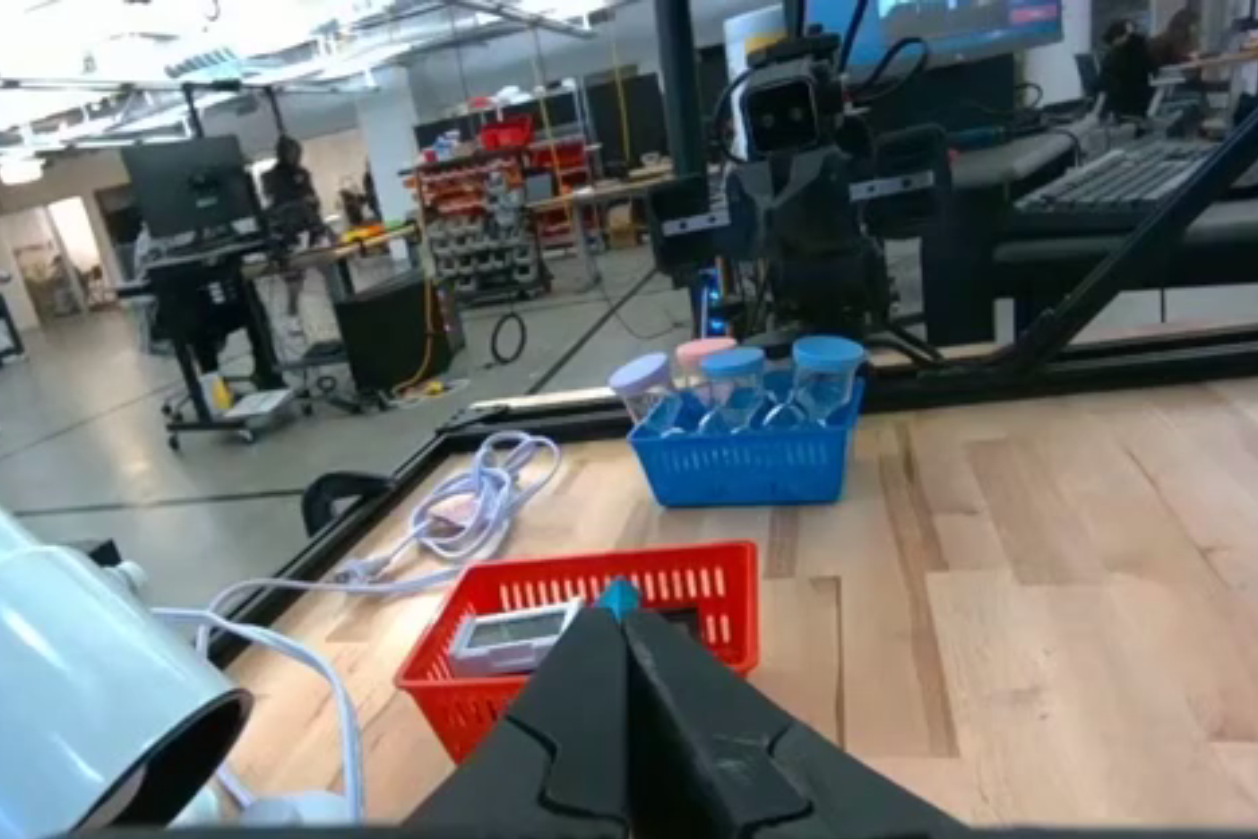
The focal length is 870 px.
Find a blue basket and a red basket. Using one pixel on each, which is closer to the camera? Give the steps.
Blue basket: at (764, 466), depth ≈ 58.6 cm
Red basket: at (697, 576), depth ≈ 43.3 cm
Comparison: 43.3 < 58.6
Answer: red basket
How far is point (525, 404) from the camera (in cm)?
88.0
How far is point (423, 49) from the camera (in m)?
5.006
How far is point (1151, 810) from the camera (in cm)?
30.1
